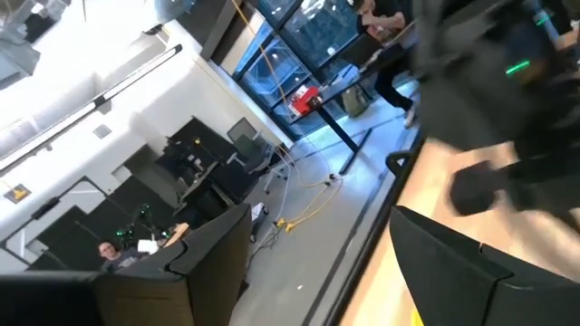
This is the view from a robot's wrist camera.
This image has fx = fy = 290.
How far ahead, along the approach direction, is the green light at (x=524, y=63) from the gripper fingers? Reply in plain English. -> Along the tool axis, the green light at (x=524, y=63) sits beyond the tool tip by 7.2 cm.
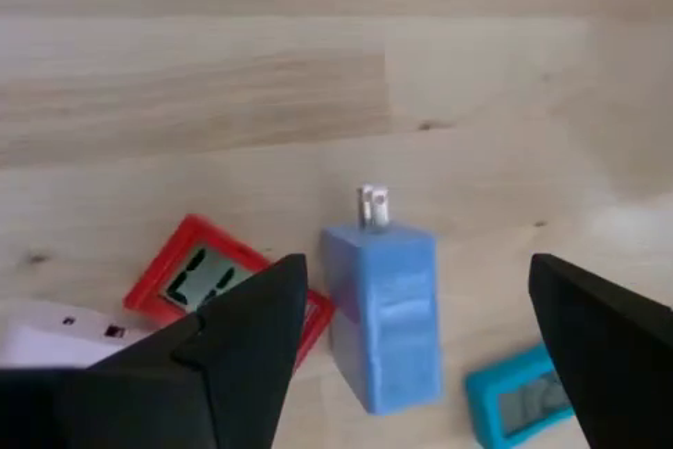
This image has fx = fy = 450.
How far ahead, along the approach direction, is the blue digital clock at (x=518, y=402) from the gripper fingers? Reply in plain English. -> Along the tool axis, the blue digital clock at (x=518, y=402) sits beyond the tool tip by 6.0 cm.
